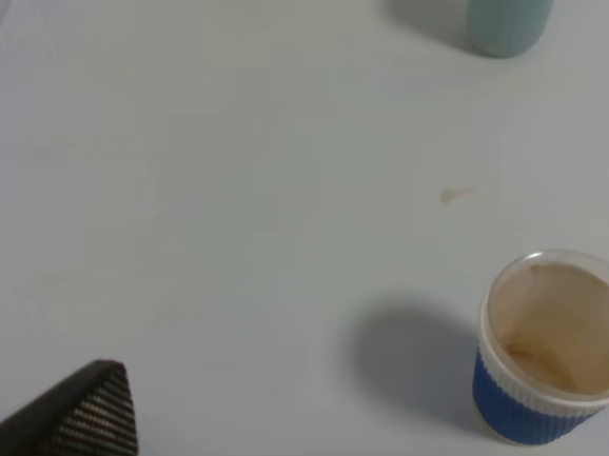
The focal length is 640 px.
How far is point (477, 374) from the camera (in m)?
0.324
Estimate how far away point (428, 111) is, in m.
0.466
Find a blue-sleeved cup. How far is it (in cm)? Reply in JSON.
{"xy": [567, 334], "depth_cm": 31.7}
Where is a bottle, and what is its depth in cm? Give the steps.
Location: (504, 26)
Edges: (468, 28), (544, 28)
Size in pixels = 544 − 468 = 76 px
True size ≈ 5.5 cm
Depth = focal length × true size ÷ size in pixels = 640 × 5.5 ÷ 76 = 46.3 cm
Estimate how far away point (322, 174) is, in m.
0.438
